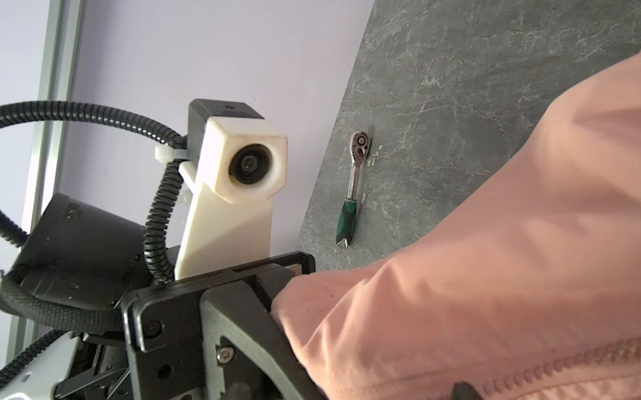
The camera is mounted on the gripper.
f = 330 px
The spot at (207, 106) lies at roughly 0.160 m from the camera.
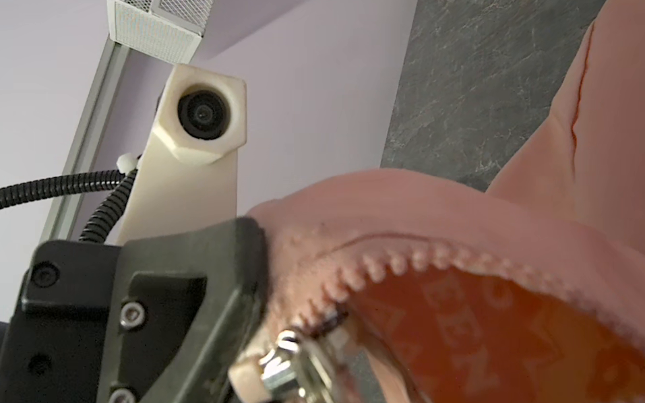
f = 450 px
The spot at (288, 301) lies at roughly 0.086 m from the camera.
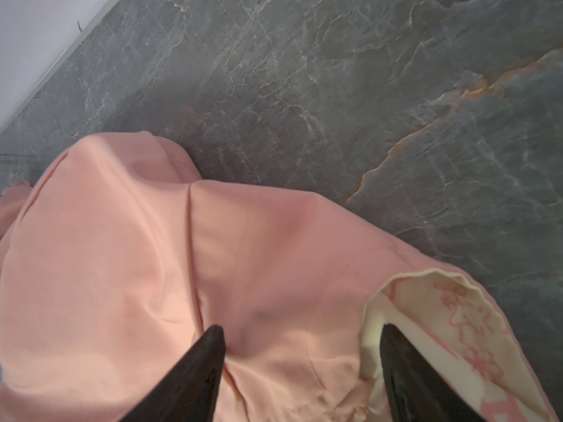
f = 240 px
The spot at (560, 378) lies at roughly 0.085 m from the camera.
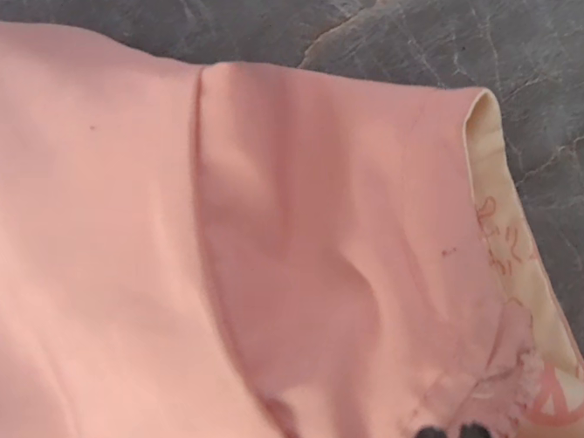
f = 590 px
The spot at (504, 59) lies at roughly 0.169 m from the camera.
